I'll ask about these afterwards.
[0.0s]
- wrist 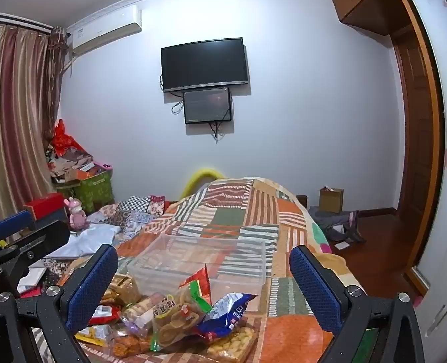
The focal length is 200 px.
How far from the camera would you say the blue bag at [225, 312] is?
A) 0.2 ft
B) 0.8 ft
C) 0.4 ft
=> B
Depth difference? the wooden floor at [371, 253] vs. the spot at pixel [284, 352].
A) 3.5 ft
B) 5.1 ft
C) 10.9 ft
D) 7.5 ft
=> A
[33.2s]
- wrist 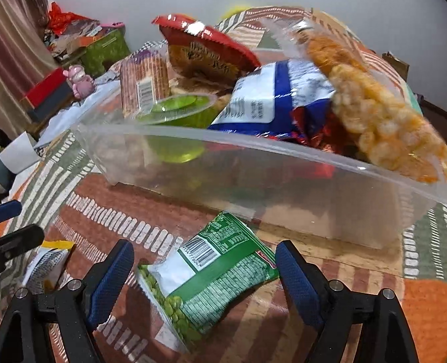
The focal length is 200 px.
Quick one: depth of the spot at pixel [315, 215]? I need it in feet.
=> 0.4 ft
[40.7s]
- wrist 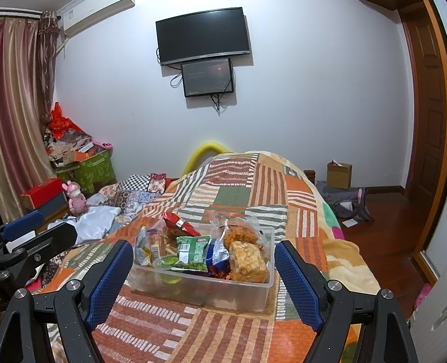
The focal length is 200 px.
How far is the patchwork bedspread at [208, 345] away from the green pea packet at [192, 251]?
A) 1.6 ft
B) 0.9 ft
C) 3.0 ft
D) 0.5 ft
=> D
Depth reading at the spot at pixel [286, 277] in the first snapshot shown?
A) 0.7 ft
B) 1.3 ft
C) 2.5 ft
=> B
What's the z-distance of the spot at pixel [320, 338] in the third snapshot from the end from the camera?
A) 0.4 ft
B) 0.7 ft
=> B
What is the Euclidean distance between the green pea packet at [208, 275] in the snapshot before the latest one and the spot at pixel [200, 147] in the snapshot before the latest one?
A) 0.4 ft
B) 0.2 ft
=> B
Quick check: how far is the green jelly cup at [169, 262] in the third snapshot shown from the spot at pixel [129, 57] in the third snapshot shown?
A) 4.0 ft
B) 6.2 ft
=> B
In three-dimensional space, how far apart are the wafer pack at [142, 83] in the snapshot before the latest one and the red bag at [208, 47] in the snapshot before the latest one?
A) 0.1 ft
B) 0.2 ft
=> B
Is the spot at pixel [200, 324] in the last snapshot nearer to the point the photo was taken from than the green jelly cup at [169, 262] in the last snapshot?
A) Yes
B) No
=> A
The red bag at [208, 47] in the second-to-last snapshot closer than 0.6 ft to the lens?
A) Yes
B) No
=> A
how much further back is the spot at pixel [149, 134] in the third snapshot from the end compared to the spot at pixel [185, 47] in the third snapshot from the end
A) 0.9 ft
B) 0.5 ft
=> A
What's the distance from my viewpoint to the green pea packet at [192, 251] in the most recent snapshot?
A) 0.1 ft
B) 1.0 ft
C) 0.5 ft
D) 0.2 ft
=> B
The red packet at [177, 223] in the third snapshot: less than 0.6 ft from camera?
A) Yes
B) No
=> B
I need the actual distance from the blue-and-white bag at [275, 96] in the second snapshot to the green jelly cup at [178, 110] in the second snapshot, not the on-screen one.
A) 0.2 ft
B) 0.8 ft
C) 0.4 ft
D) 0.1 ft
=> A
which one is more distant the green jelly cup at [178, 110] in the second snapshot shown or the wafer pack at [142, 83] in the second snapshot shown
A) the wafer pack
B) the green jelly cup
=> A
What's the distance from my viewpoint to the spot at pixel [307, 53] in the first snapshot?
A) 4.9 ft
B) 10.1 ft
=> A
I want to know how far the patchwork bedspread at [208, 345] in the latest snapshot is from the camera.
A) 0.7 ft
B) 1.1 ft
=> A
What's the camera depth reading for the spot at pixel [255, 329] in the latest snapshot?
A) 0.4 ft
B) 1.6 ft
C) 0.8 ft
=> C
